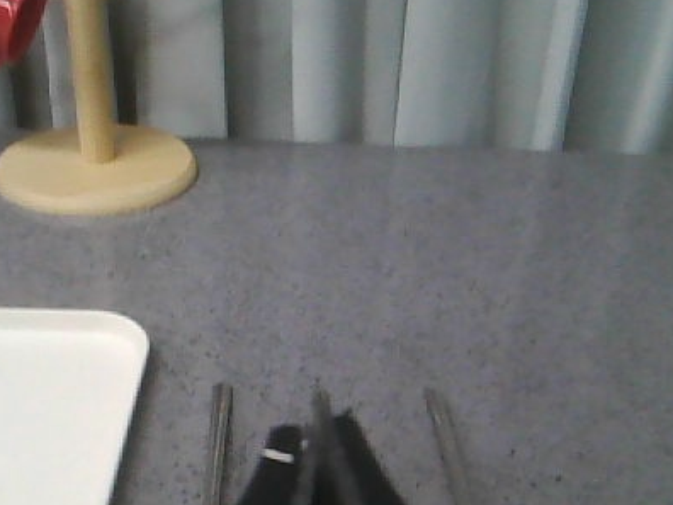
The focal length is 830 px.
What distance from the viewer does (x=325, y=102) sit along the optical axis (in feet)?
2.325

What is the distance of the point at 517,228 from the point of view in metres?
0.594

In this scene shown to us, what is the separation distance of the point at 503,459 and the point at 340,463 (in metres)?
0.312

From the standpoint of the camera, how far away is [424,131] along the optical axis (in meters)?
0.720

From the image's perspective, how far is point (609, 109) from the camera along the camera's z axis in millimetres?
732

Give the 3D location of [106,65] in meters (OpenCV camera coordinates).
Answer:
(-0.165, -0.134, 0.597)

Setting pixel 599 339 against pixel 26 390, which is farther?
pixel 599 339

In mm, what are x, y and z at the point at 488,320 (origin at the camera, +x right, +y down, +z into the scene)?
(88, 40, 491)

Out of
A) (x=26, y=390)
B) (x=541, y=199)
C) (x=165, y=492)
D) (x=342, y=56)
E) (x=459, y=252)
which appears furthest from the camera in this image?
(x=342, y=56)

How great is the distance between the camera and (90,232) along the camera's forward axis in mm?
551

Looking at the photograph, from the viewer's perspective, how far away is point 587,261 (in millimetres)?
561

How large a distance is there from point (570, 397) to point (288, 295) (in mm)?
169

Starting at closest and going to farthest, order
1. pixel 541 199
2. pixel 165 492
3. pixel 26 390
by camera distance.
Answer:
pixel 165 492 → pixel 26 390 → pixel 541 199

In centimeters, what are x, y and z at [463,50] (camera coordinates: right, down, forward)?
(10.3, -16.5, 68.9)

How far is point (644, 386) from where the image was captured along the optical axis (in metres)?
0.446

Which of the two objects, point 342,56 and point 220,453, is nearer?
point 220,453

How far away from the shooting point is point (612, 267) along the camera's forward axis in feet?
1.818

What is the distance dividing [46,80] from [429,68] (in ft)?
1.055

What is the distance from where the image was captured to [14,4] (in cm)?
53.7

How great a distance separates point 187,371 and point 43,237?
173mm

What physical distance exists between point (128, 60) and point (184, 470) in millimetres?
419

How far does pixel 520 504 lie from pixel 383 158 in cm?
37.1

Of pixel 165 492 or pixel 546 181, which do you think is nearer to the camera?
pixel 165 492
